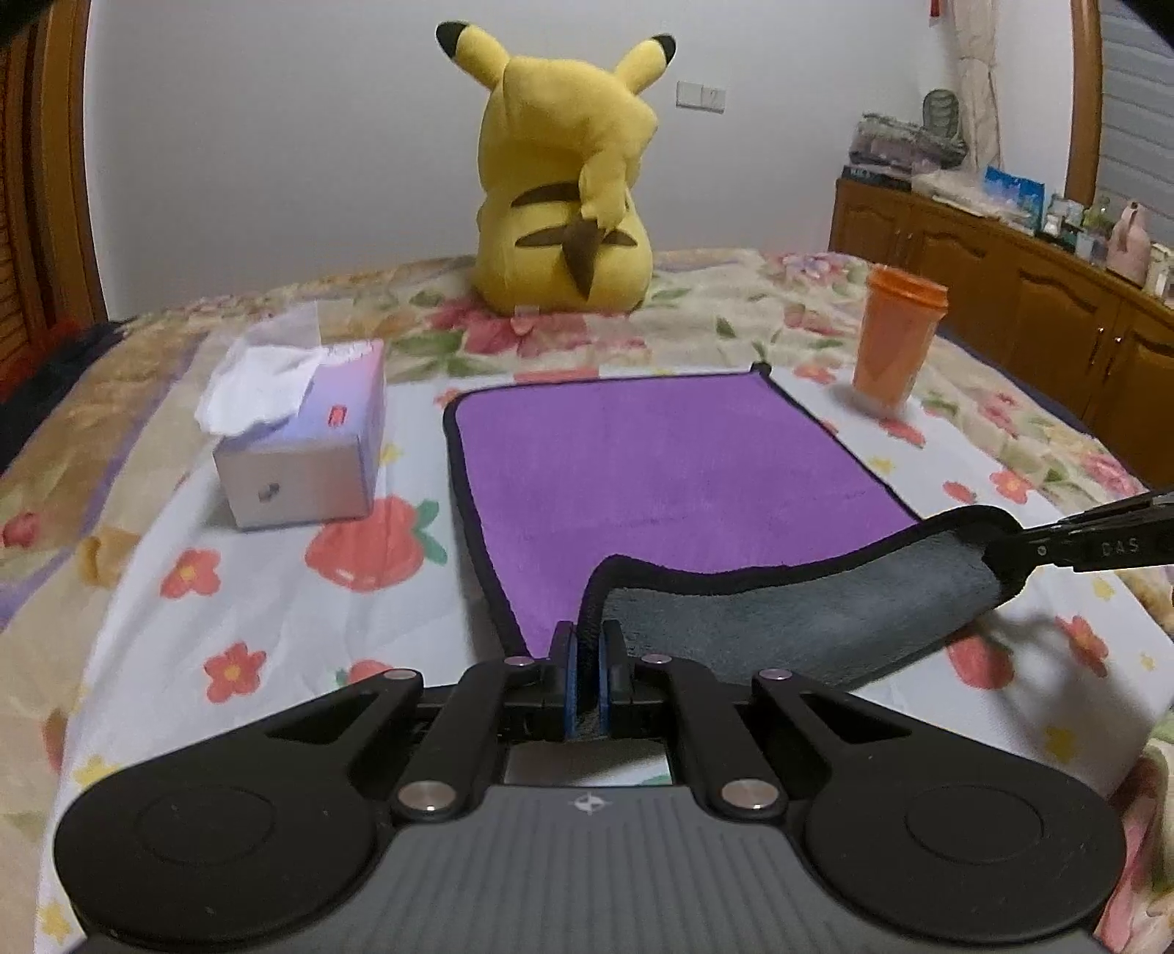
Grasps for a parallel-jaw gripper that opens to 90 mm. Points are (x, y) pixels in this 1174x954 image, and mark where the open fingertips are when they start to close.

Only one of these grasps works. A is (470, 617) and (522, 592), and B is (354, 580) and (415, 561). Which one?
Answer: A

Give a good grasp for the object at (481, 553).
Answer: [[447, 552], [505, 543]]

